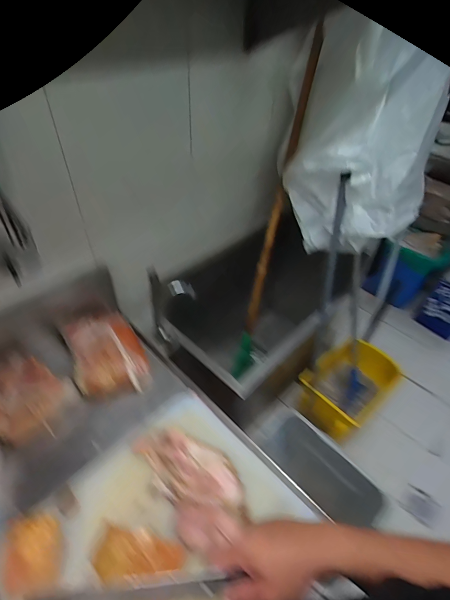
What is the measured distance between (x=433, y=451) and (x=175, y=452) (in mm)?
1355

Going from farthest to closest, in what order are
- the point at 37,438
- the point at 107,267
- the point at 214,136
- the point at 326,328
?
the point at 326,328 → the point at 214,136 → the point at 107,267 → the point at 37,438

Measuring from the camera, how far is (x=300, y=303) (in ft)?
4.144

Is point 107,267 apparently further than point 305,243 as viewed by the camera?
No

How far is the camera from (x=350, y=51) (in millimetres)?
638

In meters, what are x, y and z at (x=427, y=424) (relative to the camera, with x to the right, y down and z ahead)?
(0.926, 0.572, 1.498)

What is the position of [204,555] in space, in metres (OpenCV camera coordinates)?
(-0.030, 0.367, 0.471)

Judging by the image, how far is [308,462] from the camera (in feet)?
3.314

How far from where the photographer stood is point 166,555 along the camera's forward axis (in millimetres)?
434

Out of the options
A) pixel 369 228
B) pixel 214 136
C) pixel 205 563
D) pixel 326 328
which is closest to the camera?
pixel 205 563

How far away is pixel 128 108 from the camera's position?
3.579ft

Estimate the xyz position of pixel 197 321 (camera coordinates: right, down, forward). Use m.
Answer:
(-0.128, 0.098, 1.519)

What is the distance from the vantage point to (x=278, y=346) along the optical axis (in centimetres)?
138.6

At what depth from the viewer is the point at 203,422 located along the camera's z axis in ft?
2.089

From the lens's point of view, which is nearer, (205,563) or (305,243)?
(205,563)

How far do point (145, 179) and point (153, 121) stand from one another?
0.206 m

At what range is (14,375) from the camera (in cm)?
64.3

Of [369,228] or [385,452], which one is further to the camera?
[385,452]

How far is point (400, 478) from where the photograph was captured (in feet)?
4.352

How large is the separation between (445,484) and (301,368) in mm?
727

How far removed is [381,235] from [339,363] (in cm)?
71.0

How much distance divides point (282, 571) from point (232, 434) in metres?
0.293

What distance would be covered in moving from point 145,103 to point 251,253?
0.612m
